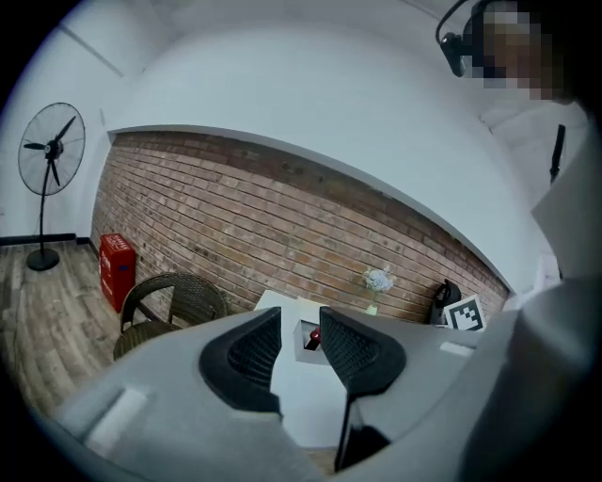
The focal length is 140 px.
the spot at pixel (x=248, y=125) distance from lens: 0.55 m
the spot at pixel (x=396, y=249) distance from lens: 0.72 m
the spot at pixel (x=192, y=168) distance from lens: 0.70 m
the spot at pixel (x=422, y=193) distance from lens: 0.56 m
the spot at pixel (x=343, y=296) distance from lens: 0.73 m
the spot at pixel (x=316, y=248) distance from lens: 0.72 m
